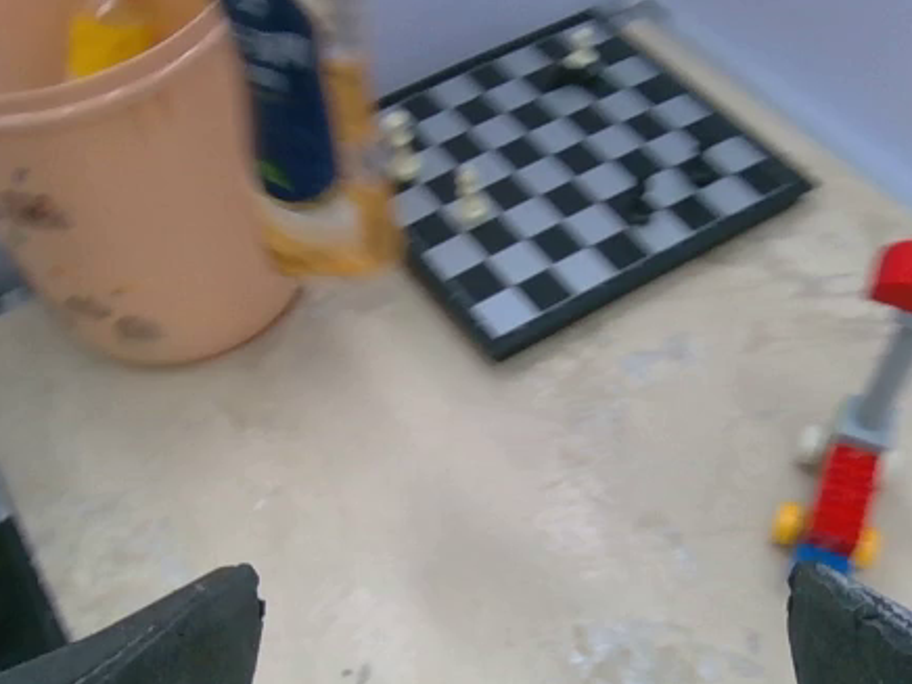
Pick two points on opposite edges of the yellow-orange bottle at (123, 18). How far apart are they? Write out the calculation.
True span ≈ 5.1 cm
Edge pixels: (74, 18), (151, 18)
Apparent span = 151 − 74 = 77 px
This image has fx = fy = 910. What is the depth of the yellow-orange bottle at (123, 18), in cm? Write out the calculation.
Distance = focal length × true span / apparent span = 910 × 5.1 / 77 = 60.3 cm
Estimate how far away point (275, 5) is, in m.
0.344
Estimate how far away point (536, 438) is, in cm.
63.7
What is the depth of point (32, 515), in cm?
61.9
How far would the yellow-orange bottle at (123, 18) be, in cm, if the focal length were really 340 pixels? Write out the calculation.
Distance = focal length × true span / apparent span = 340 × 5.1 / 77 = 22.5 cm
